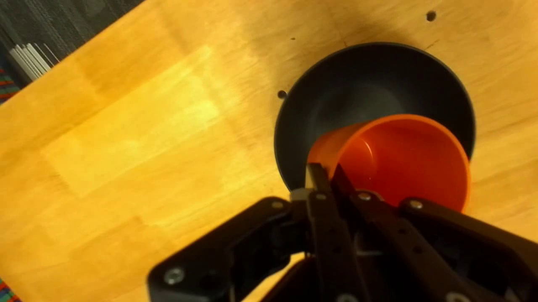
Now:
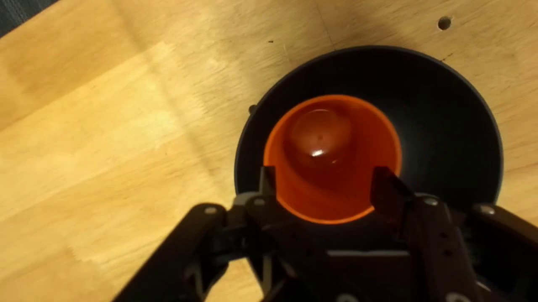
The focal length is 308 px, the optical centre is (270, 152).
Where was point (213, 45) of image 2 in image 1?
[247, 44]
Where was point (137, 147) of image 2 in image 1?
[189, 129]
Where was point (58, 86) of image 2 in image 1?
[125, 85]
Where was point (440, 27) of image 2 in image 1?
[428, 19]
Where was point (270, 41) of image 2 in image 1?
[293, 38]
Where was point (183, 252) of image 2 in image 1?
on the gripper
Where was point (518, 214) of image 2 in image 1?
[499, 165]
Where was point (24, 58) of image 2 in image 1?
[97, 65]
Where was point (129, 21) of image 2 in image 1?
[180, 30]
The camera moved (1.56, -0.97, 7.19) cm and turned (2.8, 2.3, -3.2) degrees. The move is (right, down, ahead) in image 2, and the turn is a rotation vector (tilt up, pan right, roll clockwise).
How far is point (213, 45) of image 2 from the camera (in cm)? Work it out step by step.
In image 1: (247, 44)
Lens distortion: small
With the camera's turn undone = (247, 44) rotated by (-2.8, -2.3, 3.2) degrees = (241, 59)
Parallax in x = 241 - 213 = 28 px
Pixels from centre = 241 - 270 = -29 px
Depth = (focal length · move right - pixels from centre · move ahead) / parallax = (308 · 1.56 - (-29) · 7.19) / 28 = (480.48 - (-208.51)) / 28 = 688.99 / 28 = 24.6 cm
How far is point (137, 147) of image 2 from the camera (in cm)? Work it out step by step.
In image 1: (189, 129)
Lens distortion: small
With the camera's turn undone = (189, 129) rotated by (-2.8, -2.3, 3.2) degrees = (177, 139)
Parallax in x = 177 - 137 = 40 px
Pixels from centre = 177 - 270 = -93 px
Depth = (focal length · move right - pixels from centre · move ahead) / parallax = (308 · 1.56 - (-93) · 7.19) / 40 = (480.48 - (-668.67)) / 40 = 1149.15 / 40 = 28.7 cm
